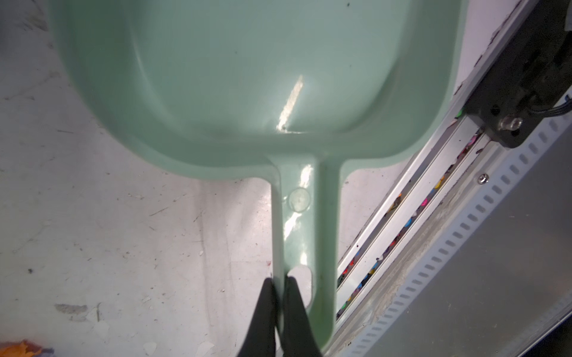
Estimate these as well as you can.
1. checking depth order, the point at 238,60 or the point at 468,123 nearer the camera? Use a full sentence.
In the depth comparison of the point at 238,60 and the point at 468,123, the closer one is the point at 238,60.
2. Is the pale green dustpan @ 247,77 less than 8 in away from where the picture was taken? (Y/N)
Y
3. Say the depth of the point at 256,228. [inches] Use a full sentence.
By my estimate, the point at 256,228 is 6.1 in from the camera.
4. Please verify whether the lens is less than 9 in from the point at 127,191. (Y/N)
Y
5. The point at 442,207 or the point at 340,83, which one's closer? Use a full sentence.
Of the two, the point at 340,83 and the point at 442,207, the one nearest the camera is the point at 340,83.
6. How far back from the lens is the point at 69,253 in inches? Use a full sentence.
From where the picture was taken, the point at 69,253 is about 5.1 in away.
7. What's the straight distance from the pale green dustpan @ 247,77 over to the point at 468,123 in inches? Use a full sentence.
The straight-line distance between the pale green dustpan @ 247,77 and the point at 468,123 is 7.1 in.
